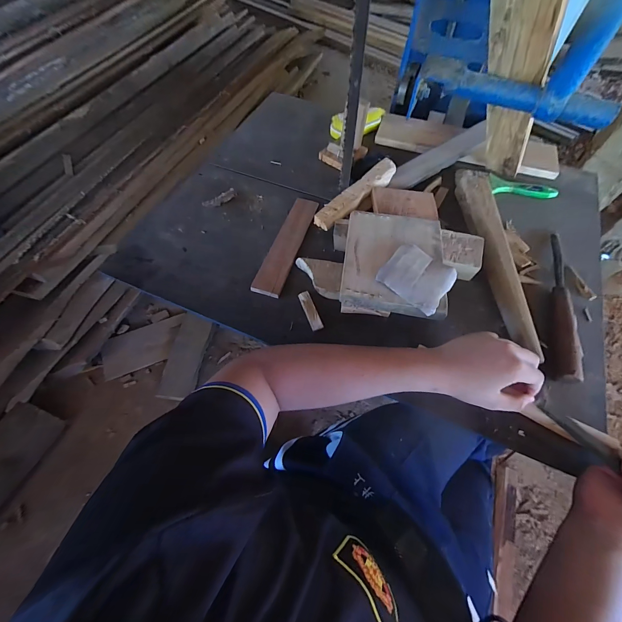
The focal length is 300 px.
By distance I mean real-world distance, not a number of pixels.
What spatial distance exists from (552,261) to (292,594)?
1.965 ft

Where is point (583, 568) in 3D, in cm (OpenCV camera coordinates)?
(28.2, 26.6, 30.6)

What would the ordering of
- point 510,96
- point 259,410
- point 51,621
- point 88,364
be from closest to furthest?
point 51,621, point 259,410, point 510,96, point 88,364

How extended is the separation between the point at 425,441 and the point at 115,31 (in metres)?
1.533

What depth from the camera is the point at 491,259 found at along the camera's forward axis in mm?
493

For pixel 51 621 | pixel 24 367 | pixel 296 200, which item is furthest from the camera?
pixel 24 367

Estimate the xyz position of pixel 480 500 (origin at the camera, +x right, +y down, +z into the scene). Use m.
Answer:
(0.368, 0.410, 0.642)

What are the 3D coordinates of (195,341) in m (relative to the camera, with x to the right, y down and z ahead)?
(-0.455, 0.119, 1.170)

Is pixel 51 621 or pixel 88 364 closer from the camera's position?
pixel 51 621

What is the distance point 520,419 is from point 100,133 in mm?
1338

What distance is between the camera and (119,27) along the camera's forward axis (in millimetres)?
1004

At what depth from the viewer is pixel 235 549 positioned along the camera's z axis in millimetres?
171

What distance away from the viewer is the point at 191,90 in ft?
3.853

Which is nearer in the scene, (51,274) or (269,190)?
(269,190)

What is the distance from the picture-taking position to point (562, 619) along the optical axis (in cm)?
30.2

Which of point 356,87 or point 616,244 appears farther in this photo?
point 616,244

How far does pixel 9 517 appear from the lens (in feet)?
2.972

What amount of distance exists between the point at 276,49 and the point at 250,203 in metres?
1.410

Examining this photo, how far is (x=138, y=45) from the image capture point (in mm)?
1028

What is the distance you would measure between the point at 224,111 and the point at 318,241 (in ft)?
3.912

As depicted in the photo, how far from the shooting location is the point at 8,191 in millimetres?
787

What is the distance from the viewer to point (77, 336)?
1066 mm

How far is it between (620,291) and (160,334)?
6.582 ft
